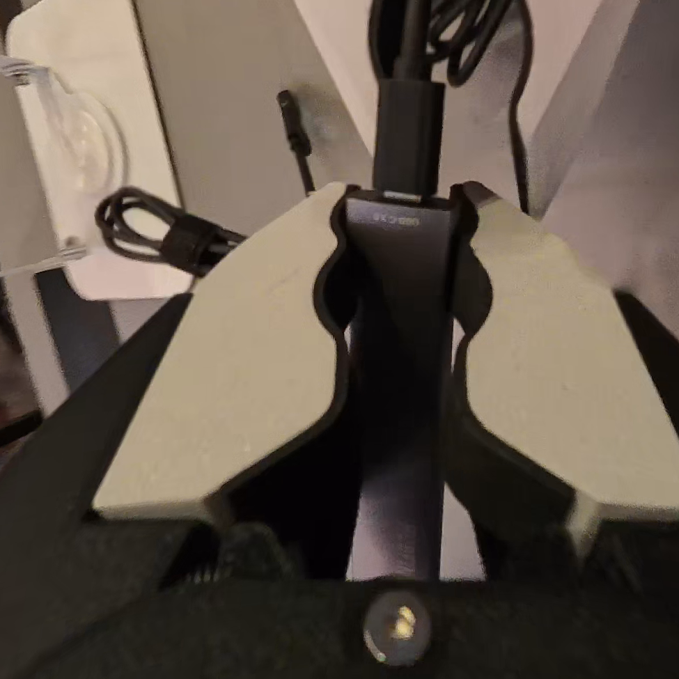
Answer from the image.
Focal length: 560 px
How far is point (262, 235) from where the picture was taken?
0.108 m
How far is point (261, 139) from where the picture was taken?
0.322 m
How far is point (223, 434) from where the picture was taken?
0.075 m
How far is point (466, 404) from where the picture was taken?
0.075 m
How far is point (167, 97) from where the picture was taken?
0.359 m
